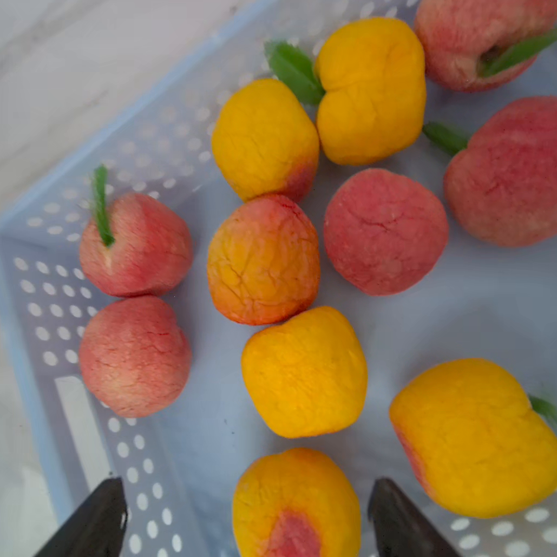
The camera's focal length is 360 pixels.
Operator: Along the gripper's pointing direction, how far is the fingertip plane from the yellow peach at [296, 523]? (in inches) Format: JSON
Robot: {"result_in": 1.6}
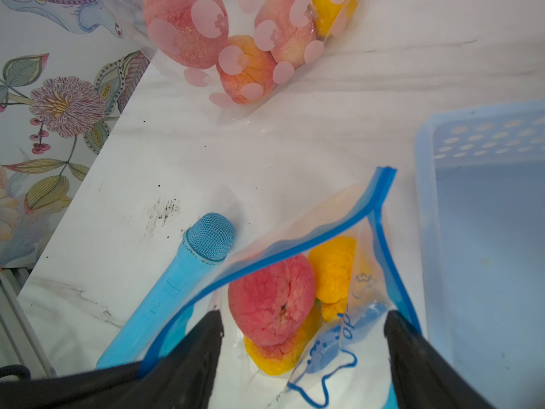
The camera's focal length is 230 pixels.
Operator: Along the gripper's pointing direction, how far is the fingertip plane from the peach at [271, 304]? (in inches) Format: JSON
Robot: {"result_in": 1.5}
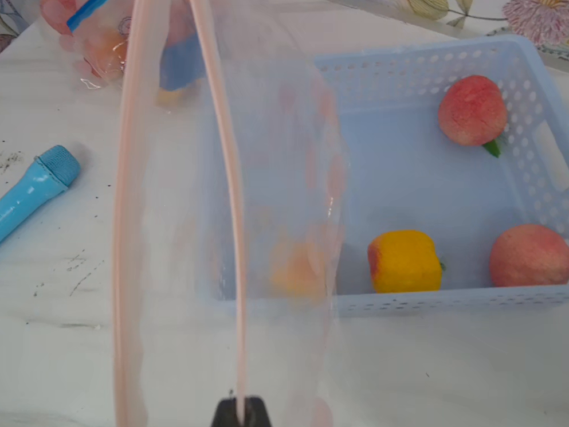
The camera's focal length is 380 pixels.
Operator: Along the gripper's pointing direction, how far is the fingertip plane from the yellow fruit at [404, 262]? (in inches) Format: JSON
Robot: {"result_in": 8.6}
